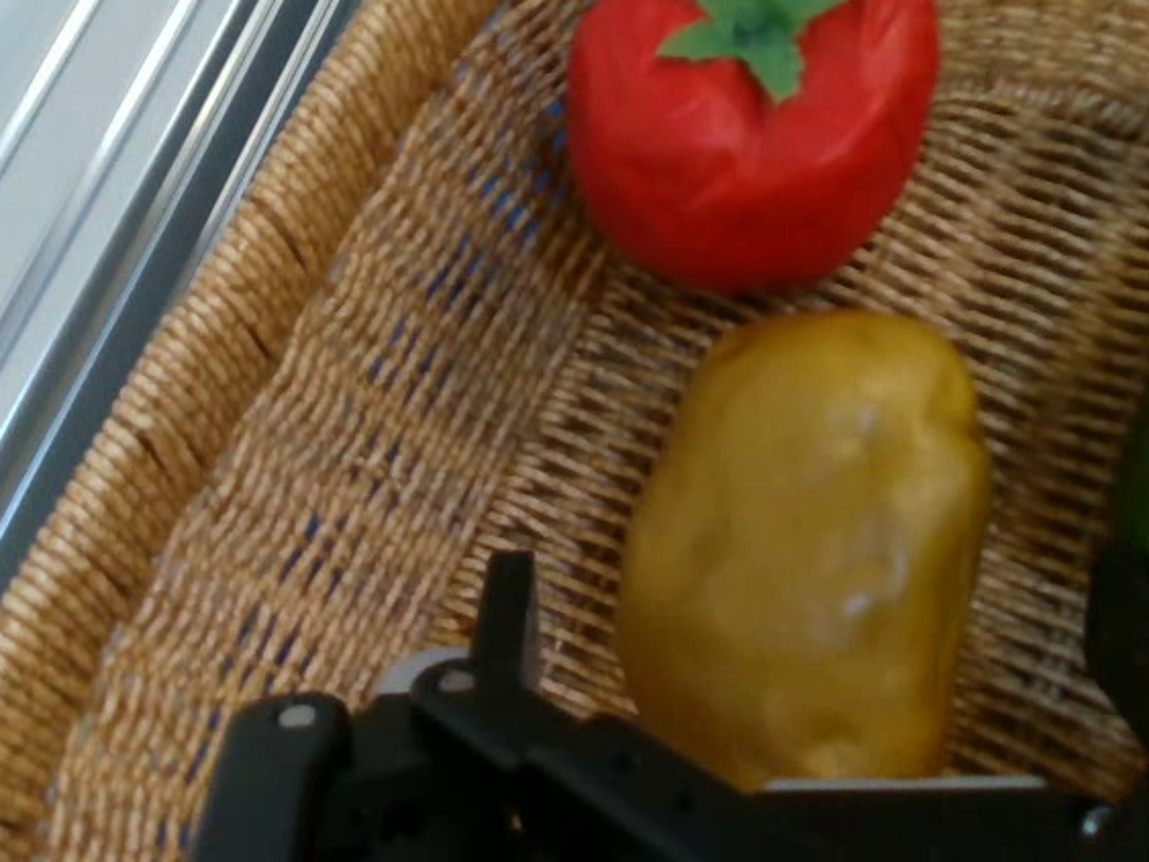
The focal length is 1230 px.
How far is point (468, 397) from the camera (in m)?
0.261
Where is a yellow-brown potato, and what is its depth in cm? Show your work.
Position in the image: (809, 536)
Edge pixels: (631, 517), (974, 581)
Size in pixels = √((974 − 631)² + (581 − 517)²) = 349 px
True size ≈ 5.6 cm
Depth = focal length × true size / size in pixels = 1230 × 5.6 / 349 = 19.7 cm
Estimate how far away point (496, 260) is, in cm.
26.7
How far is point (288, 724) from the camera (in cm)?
12.0
